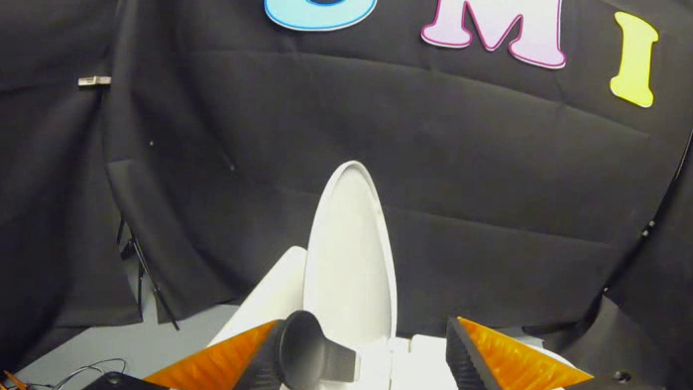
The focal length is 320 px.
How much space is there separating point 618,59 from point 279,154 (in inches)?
40.86

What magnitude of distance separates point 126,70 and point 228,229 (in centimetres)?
76.6

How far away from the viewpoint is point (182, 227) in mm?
1107

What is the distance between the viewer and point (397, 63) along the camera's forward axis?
2.416ft

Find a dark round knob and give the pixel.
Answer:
(304,349)

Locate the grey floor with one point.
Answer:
(127, 345)

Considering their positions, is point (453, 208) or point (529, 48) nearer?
point (529, 48)

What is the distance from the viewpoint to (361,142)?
842mm

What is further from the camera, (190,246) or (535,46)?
(190,246)

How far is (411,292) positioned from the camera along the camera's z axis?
984mm

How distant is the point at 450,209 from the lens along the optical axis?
2.809 ft

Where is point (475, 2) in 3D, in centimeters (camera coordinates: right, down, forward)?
(31.1, -56.0, 61.2)

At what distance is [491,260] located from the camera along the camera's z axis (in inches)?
34.74

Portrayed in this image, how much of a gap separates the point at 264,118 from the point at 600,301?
1.398 meters

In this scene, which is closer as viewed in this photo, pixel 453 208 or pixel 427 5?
pixel 427 5

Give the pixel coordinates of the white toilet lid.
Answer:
[351,266]

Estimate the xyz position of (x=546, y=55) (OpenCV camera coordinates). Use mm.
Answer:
(503, -414, 620)

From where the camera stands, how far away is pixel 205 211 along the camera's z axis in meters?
1.047

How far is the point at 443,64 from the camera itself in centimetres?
71.1

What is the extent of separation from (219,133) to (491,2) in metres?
0.882
